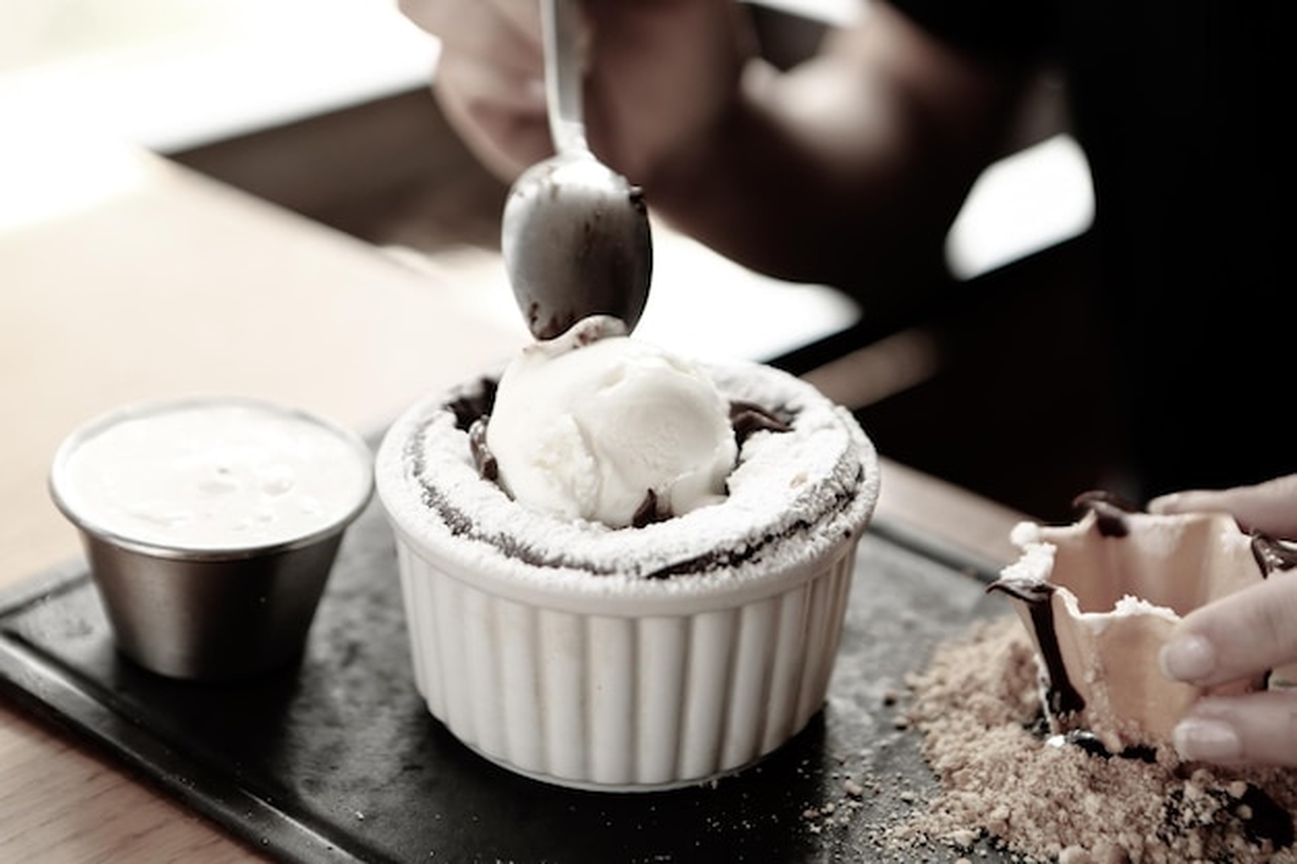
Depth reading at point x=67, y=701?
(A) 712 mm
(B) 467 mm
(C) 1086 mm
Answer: (B)
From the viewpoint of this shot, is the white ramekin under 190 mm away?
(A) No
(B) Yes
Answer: (A)
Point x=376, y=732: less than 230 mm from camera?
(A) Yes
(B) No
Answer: (B)
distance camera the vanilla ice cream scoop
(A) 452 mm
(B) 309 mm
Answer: (A)
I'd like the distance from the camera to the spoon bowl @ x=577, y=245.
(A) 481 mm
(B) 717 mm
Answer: (A)
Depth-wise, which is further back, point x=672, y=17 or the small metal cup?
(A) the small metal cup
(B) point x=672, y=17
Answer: (B)
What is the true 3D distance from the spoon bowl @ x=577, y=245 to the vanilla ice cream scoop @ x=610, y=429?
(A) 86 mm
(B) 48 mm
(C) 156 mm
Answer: (B)
